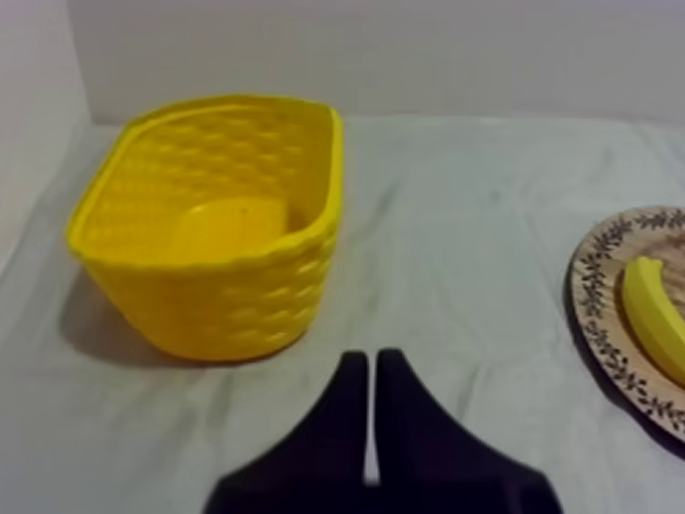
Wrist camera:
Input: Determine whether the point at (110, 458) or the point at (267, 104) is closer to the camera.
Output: point at (110, 458)
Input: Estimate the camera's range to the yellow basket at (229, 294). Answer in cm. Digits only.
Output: 32.5
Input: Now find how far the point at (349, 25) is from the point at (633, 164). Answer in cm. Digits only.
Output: 40.8
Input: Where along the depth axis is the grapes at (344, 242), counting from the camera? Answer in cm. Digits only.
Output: grapes not found
